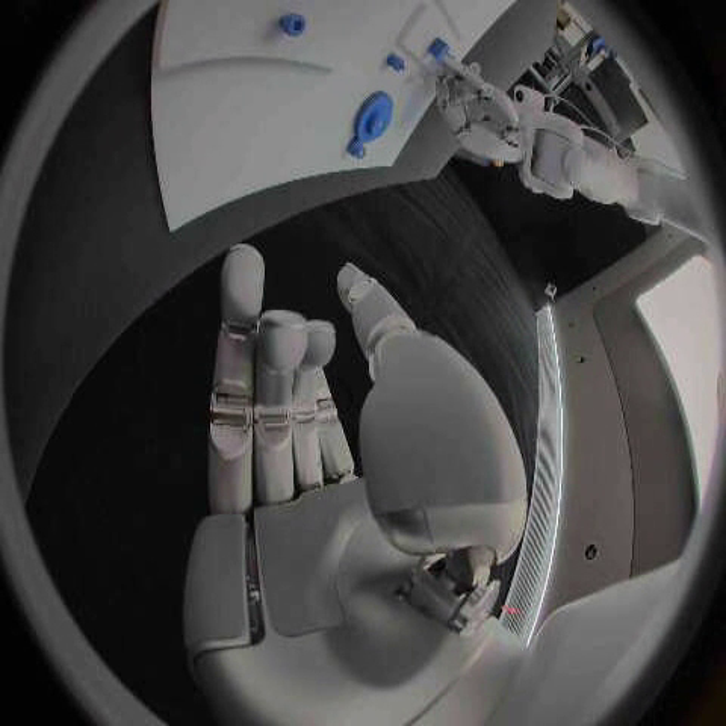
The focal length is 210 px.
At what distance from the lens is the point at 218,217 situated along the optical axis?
0.568 feet

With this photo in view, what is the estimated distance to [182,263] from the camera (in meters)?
0.17

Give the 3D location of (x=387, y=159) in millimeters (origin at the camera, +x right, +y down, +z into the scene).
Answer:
(58, -311, 315)

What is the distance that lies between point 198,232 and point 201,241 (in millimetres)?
12

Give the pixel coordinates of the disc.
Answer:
[371,118]

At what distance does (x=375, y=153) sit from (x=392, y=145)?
0.04 metres

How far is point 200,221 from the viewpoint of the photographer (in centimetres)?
15.7

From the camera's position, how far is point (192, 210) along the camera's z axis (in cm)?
12.9

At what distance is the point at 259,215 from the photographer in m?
0.22

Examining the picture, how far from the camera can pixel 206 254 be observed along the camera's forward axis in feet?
0.62

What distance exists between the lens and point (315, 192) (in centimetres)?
27.4

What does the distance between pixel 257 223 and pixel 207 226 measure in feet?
0.24

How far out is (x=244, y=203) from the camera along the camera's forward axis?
0.624 feet

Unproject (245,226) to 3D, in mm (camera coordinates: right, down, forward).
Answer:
(-142, -139, 215)
